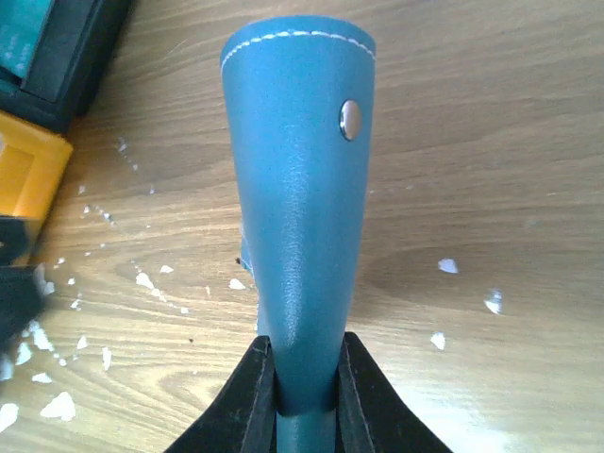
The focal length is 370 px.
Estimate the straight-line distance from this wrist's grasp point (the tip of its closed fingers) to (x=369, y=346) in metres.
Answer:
0.077

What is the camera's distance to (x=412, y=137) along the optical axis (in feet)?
0.525

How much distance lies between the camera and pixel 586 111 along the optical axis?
13.5 cm

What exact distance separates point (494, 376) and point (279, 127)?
0.136m

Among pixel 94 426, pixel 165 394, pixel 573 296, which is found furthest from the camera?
pixel 94 426

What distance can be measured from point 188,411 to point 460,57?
0.732 ft

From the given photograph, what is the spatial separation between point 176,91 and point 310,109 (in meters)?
0.186

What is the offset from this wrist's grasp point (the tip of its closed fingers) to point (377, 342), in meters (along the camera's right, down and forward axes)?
(0.032, 0.018, 0.068)

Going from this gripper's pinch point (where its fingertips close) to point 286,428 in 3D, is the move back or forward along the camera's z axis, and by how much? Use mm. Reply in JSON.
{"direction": "back", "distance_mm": 34}

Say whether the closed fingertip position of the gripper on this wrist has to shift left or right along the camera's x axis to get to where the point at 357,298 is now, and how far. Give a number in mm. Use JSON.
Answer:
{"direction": "right", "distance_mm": 24}

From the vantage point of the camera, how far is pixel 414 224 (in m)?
0.159

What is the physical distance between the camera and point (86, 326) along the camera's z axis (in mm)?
243

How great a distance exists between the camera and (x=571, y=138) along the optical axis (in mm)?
136

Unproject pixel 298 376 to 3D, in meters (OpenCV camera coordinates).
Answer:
(-0.001, 0.028, 0.070)

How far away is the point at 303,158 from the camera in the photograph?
62 millimetres

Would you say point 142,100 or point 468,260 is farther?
point 142,100

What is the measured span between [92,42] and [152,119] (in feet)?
0.167

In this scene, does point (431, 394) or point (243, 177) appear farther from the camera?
point (431, 394)

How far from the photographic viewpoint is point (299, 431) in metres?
0.073

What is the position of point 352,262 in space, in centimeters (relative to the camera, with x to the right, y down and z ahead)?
(0.9, 0.7, 7.1)

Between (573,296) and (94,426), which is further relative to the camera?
(94,426)

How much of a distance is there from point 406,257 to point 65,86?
209 mm

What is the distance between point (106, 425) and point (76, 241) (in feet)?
0.397

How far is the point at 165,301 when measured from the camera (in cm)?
21.5

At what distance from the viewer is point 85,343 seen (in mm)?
242

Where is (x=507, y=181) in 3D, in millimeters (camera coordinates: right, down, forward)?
(80, -18, 144)

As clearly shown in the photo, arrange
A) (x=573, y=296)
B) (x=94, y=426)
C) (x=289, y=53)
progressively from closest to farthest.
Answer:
(x=289, y=53) < (x=573, y=296) < (x=94, y=426)
